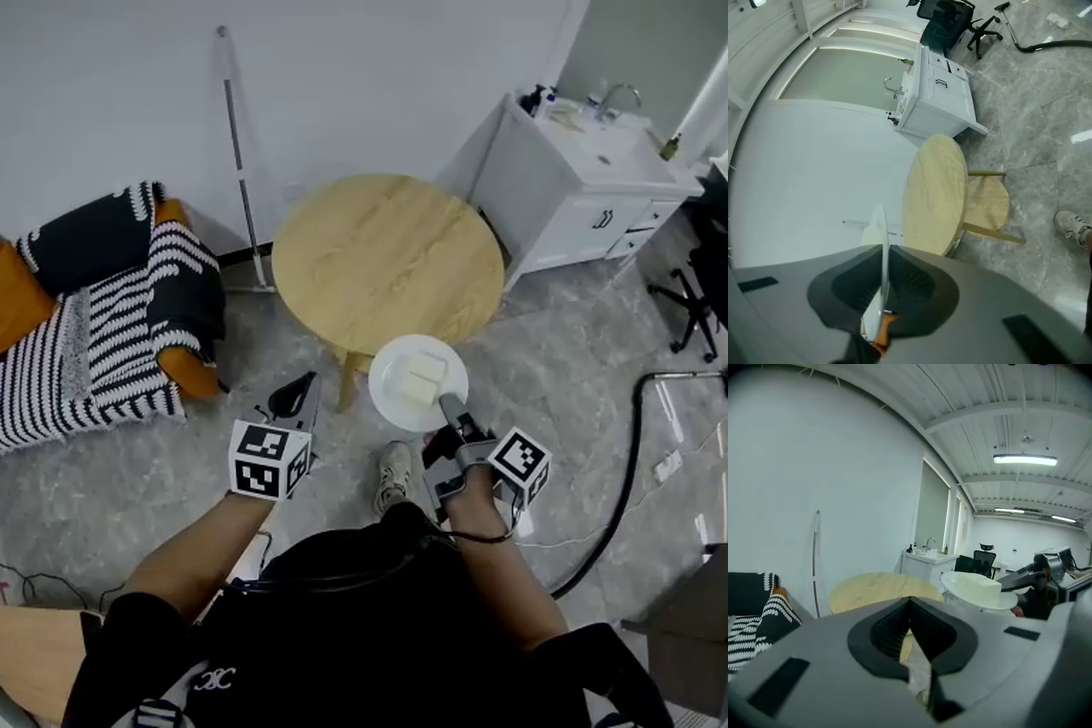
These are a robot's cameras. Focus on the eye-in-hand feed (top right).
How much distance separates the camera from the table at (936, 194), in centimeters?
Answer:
44.2 cm.
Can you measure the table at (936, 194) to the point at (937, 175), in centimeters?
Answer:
7.1 cm.
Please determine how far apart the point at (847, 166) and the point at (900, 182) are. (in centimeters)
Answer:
53.6 cm.
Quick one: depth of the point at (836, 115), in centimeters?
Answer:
104.8 cm.
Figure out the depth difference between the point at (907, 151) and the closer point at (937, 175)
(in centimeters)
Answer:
79.3 cm.
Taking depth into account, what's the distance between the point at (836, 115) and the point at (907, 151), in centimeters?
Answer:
85.0 cm.
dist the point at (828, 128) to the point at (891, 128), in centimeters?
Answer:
66.2 cm.
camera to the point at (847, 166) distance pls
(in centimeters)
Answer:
104.1 cm.
